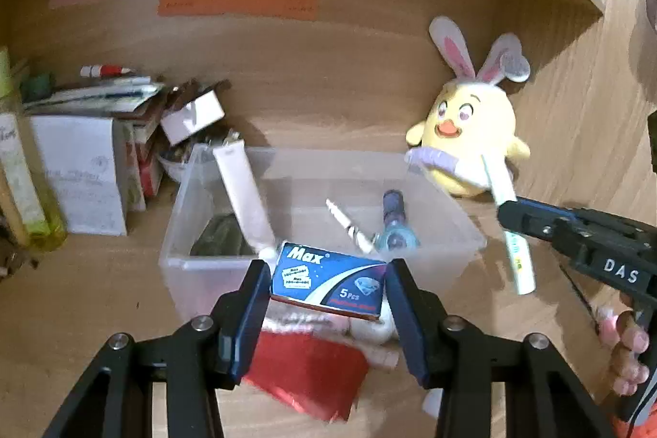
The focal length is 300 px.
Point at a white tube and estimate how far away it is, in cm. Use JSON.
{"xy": [242, 189], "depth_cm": 27.5}
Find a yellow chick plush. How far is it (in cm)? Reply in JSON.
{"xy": [468, 131], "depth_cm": 36.8}
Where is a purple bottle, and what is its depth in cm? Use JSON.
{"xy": [394, 218], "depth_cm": 33.1}
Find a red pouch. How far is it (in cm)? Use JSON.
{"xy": [309, 372], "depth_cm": 17.2}
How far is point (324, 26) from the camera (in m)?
0.36
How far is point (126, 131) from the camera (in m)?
0.25
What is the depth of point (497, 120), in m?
0.35
